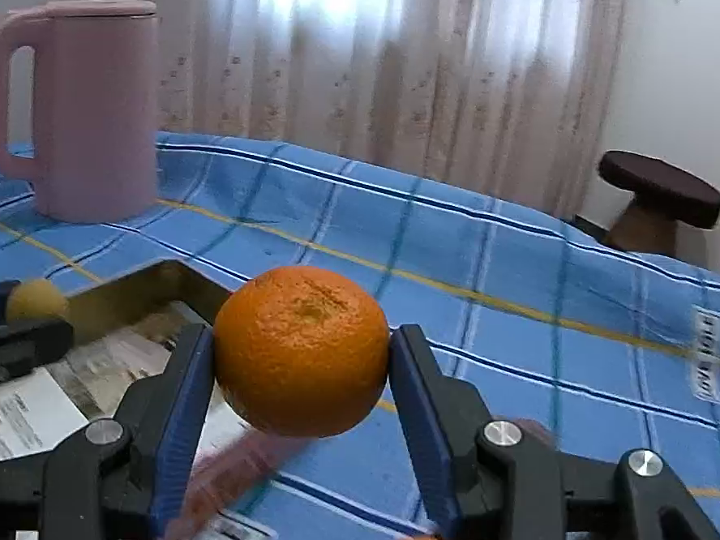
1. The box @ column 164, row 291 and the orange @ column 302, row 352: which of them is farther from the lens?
The box
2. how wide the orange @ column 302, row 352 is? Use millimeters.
41 mm
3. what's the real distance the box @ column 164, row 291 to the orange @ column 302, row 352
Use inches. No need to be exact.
10 in
